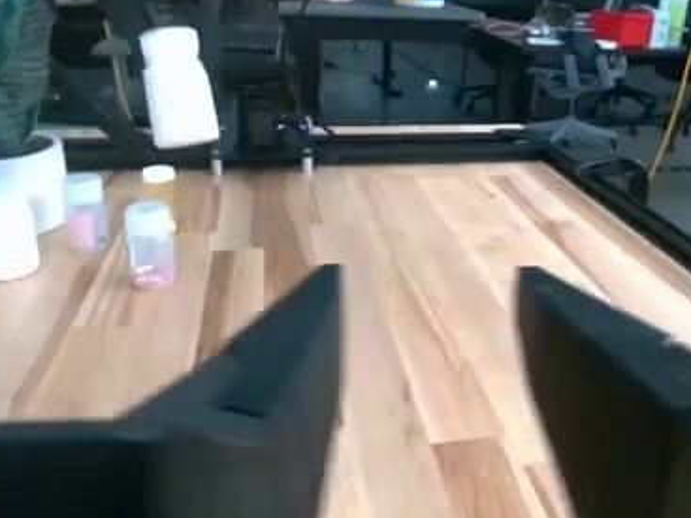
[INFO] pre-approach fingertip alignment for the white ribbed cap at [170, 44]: 14 cm left and 0 cm up
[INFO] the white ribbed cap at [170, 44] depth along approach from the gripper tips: 29 cm
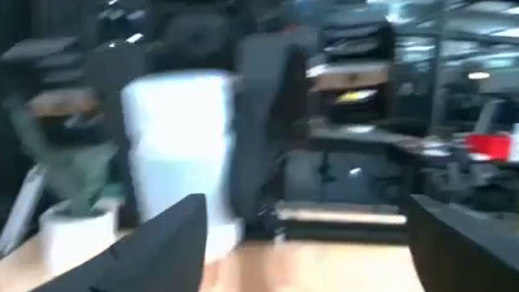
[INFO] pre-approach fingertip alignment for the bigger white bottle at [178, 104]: 4 cm left and 2 cm up
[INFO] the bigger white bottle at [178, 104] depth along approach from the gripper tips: 3 cm
